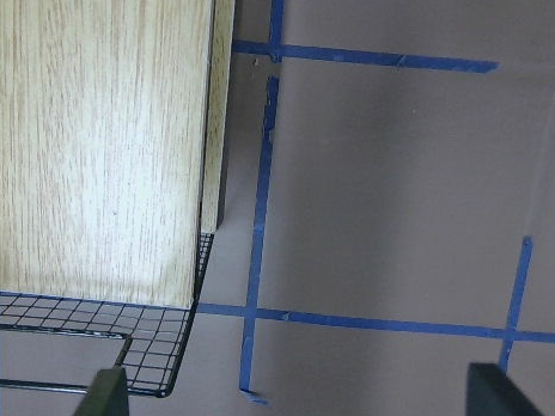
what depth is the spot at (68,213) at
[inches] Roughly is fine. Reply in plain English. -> In this image, the depth of the spot at (68,213) is roughly 13 in.
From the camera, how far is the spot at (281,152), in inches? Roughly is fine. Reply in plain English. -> The camera sees the spot at (281,152) at a depth of 19 in.
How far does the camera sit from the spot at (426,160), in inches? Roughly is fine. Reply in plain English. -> The depth of the spot at (426,160) is 19 in.
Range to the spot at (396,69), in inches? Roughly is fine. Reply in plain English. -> The depth of the spot at (396,69) is 18 in.
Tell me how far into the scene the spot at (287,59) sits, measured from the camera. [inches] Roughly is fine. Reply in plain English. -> The photo places the spot at (287,59) at a depth of 18 in.
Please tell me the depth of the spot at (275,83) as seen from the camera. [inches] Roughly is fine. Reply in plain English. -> From the viewpoint of this photo, the spot at (275,83) is 18 in away.
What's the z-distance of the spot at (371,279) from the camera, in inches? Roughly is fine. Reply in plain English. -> The depth at the spot at (371,279) is 20 in.
